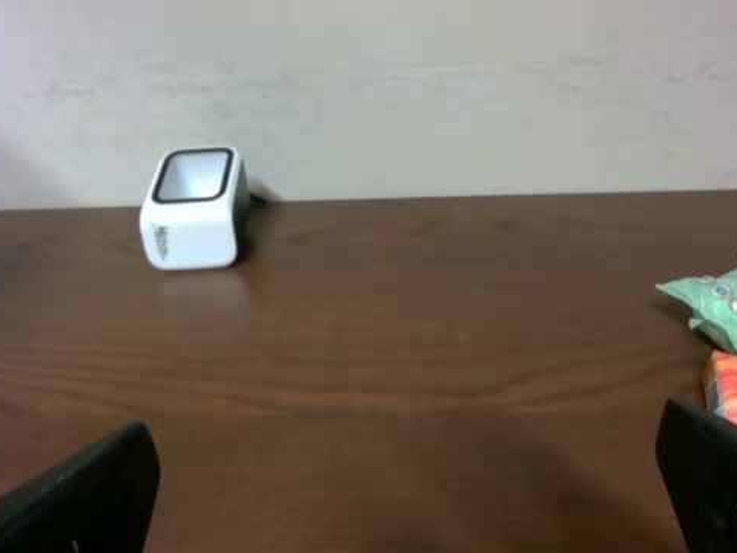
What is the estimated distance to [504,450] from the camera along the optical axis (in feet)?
0.94

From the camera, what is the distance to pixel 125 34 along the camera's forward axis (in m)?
0.53

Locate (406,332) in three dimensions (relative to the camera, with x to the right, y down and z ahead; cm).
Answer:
(3.0, 4.3, 38.7)

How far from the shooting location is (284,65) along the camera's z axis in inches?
20.95

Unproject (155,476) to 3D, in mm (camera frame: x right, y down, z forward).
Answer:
(-42, 40, 100)

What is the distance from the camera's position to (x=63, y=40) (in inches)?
21.13

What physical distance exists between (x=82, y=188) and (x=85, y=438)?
0.41 metres

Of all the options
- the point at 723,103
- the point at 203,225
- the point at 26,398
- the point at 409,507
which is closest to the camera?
the point at 409,507

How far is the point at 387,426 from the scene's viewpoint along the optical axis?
310mm

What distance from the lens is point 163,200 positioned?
0.47m

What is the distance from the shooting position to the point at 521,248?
486 mm

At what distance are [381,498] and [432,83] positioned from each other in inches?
16.75

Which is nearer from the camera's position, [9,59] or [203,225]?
[203,225]

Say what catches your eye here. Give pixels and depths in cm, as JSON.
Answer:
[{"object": "scanner", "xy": [191, 208], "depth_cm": 45.8}]

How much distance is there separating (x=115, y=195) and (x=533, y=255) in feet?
1.66

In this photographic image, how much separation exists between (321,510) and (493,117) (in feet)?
1.46

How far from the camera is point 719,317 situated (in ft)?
1.04

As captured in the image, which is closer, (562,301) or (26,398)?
(26,398)
